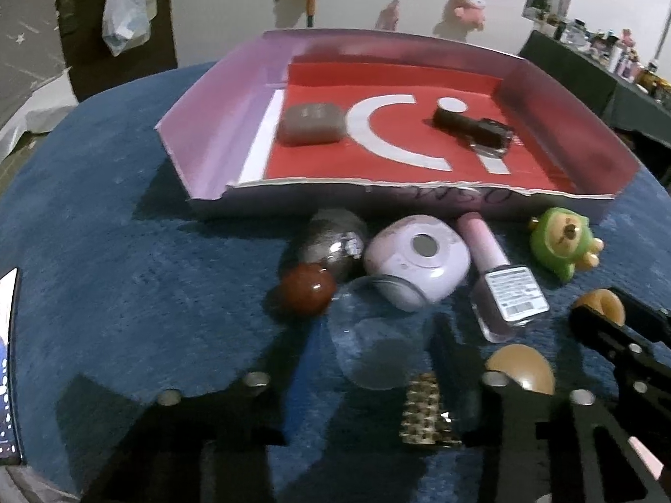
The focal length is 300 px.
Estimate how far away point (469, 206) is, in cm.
16.9
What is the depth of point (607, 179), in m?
0.195
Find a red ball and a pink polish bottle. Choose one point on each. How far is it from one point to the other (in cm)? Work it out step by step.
Red ball: pixel (307, 288), depth: about 12.6 cm
Pink polish bottle: pixel (507, 299), depth: about 13.4 cm
Difference across the image: about 9.3 cm
Depth difference = 13.4 - 12.6 = 0.8 cm
Total distance = sqrt(difference across the image^2 + depth difference^2) = sqrt(9.3^2 + 0.8^2) = 9.3 cm
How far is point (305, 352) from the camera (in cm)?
9.2
